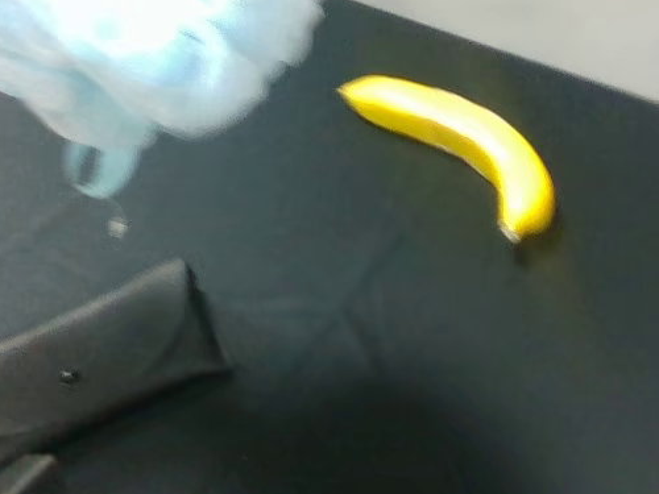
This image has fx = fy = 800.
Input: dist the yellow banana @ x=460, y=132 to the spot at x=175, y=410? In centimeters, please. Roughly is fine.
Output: 24cm.
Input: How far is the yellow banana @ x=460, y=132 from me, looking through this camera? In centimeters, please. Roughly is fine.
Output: 50cm.
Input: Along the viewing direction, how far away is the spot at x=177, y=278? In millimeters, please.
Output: 475mm.
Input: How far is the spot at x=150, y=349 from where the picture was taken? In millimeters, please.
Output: 444mm.
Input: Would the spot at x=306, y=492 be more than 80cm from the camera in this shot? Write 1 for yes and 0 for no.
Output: 0
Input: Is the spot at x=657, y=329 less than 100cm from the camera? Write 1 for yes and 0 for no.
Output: 1
